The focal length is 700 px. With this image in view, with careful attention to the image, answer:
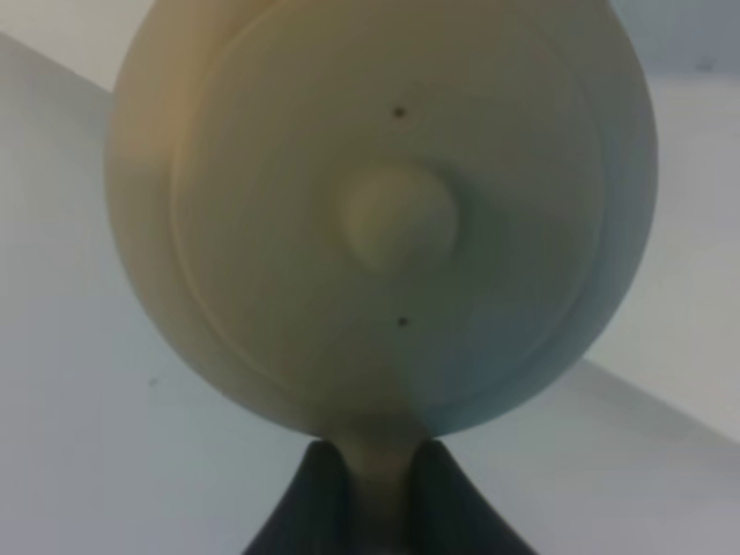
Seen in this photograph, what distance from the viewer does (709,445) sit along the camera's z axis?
317 mm

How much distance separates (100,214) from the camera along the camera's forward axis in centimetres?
32.0

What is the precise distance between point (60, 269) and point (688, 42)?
0.895ft

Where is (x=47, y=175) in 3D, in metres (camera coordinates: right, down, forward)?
(-0.143, -0.044, 0.316)

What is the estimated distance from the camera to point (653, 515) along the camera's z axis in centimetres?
34.1

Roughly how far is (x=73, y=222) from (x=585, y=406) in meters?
0.252

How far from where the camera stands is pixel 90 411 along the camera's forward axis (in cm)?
34.4

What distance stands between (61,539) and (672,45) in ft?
1.139

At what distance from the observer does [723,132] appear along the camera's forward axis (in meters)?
0.214

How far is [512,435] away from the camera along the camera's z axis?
34.3 cm

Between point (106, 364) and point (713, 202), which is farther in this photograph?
point (106, 364)

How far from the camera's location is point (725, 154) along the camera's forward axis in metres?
0.224

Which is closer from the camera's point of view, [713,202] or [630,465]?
[713,202]

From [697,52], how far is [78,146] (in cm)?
24.8

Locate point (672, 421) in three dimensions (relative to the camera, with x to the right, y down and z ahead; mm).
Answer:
(137, 66, 320)

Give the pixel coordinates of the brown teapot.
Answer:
(382, 207)

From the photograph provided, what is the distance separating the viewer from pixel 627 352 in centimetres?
31.0

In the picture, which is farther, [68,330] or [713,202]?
[68,330]
